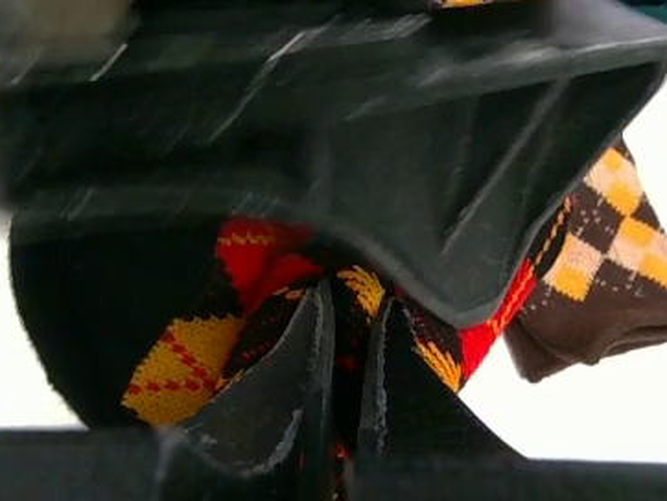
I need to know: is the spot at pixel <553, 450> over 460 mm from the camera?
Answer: no
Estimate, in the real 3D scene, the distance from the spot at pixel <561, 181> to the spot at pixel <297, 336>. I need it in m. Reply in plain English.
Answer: The distance from the spot at pixel <561, 181> to the spot at pixel <297, 336> is 0.058 m.
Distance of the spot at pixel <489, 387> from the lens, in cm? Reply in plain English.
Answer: The distance between the lens and the spot at pixel <489, 387> is 20.5 cm.
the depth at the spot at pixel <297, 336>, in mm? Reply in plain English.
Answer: The spot at pixel <297, 336> appears at a camera distance of 119 mm.
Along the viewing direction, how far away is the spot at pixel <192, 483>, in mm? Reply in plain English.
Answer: Looking through the camera, the spot at pixel <192, 483> is about 40 mm away.
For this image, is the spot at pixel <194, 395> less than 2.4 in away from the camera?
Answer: no
